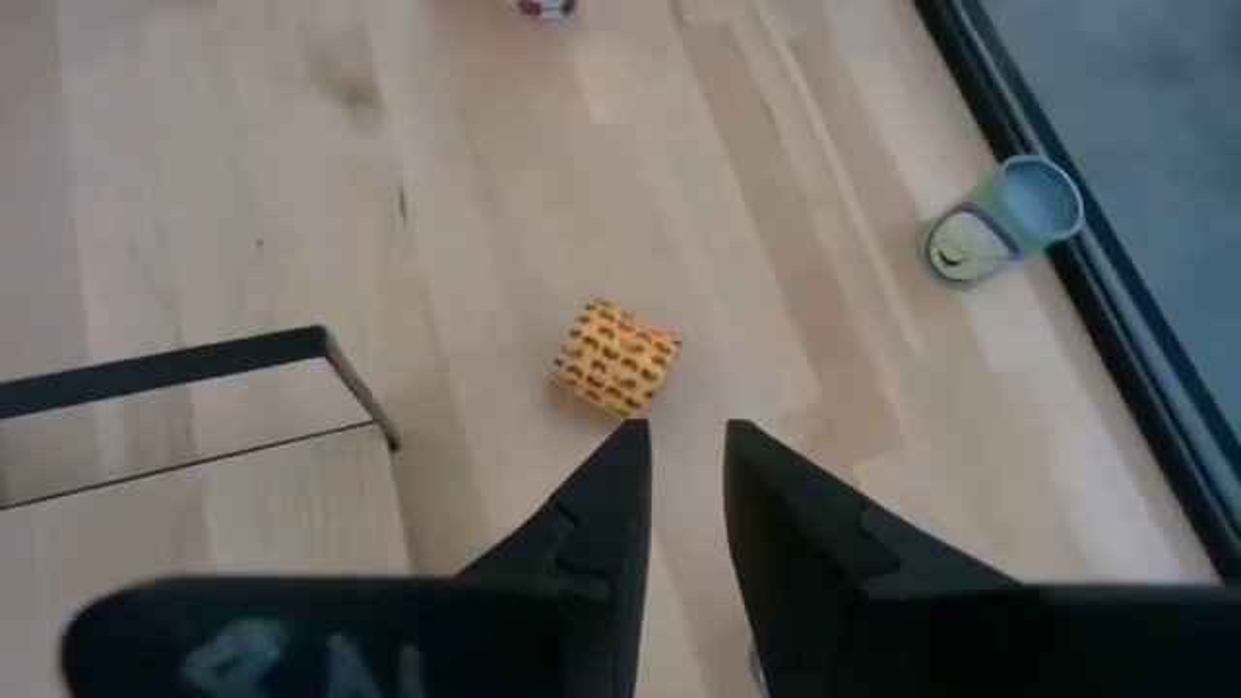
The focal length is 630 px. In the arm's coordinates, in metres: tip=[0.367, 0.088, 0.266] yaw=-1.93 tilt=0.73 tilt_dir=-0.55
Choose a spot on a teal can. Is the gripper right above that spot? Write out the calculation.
Teal can: at (1018, 214)
Spot straight below the gripper: (561, 540)
Error right in the picture ≈ 0.289 m
Error up in the picture ≈ 0.204 m
Picture right, in the arm's axes = (cos(yaw), sin(yaw)) = (cos(-1.93), sin(-1.93)) = (-0.352, -0.936)
Picture up, in the arm's axes = (-sin(yaw), cos(yaw)) = (0.936, -0.352)
Move = error right × picture right + error up × picture up = 0.289 × (-0.352, -0.936) + 0.204 × (0.936, -0.352) = (0.089, -0.342) m
Target = tip + move = (0.367, 0.088) + (0.089, -0.342) = (0.456, -0.254) m
Distance to move = √(0.089² + (-0.342)²) = 0.353 m
Lined up (within 0.02 m)? 0.353 ≥ 0.02, so no
